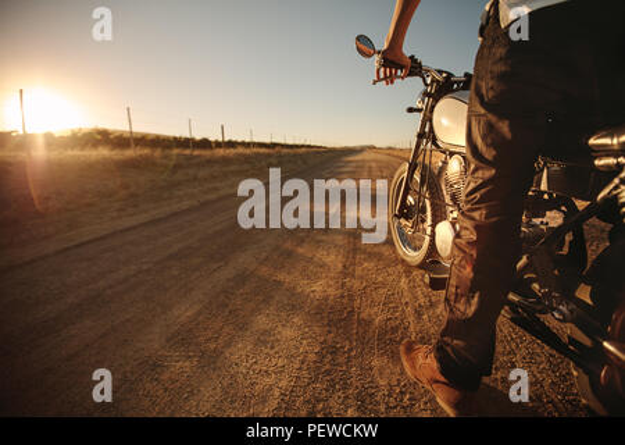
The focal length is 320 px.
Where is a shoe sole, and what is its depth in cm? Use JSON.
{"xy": [431, 390], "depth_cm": 93.6}
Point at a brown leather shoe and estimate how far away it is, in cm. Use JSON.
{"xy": [435, 380], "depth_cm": 92.5}
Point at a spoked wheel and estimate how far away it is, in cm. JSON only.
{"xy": [417, 220], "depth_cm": 152.3}
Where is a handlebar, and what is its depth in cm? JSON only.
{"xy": [417, 70], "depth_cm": 147.5}
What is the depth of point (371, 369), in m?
1.028
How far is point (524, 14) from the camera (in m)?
0.806
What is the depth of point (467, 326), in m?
0.857
